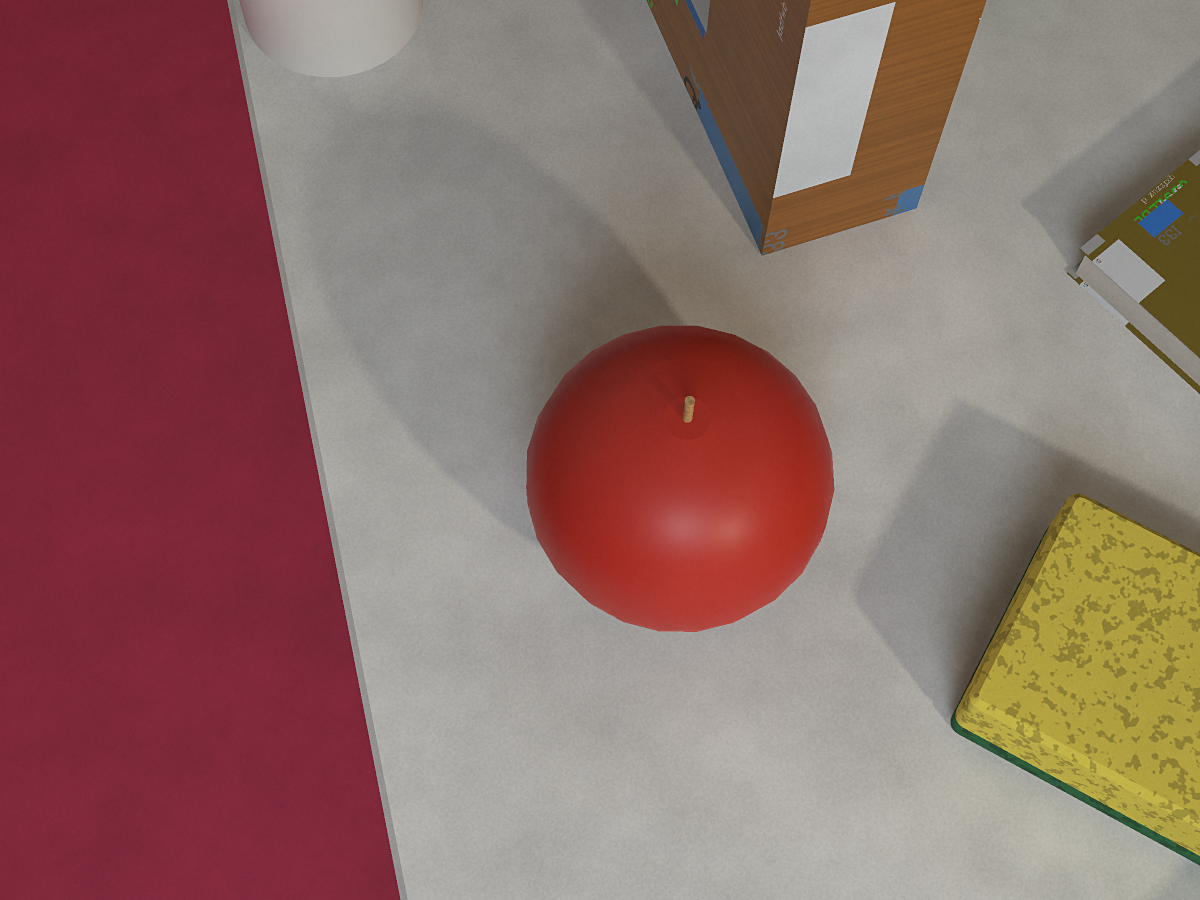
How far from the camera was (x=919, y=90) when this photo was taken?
1.588 ft

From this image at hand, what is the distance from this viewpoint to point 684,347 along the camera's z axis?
447 mm

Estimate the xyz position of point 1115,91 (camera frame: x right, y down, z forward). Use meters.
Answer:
(0.170, -0.118, 0.569)

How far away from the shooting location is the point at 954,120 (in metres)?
0.563

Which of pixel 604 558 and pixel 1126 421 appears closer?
pixel 604 558

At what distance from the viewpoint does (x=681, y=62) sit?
1.843 feet

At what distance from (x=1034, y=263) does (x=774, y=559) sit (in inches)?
6.37

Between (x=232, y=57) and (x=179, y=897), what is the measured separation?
0.623 m

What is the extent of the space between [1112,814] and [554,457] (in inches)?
7.11

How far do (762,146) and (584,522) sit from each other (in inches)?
5.36

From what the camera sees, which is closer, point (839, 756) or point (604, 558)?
point (604, 558)

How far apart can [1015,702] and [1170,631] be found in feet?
0.157

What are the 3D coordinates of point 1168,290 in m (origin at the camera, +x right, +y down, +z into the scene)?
(0.172, -0.048, 0.520)

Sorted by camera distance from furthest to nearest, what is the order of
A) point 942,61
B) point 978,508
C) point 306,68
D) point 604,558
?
point 306,68 > point 978,508 > point 942,61 > point 604,558

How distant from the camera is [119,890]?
3.445ft

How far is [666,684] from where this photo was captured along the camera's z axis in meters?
0.484

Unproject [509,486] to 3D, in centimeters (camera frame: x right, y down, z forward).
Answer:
(-2.7, 1.1, 50.8)

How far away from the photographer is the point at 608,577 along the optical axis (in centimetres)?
44.2

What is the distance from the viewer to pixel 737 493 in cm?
43.0

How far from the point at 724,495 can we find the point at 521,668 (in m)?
0.092

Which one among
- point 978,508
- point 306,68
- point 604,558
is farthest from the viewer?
point 306,68

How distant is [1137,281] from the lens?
522 millimetres

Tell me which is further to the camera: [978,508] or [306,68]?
[306,68]
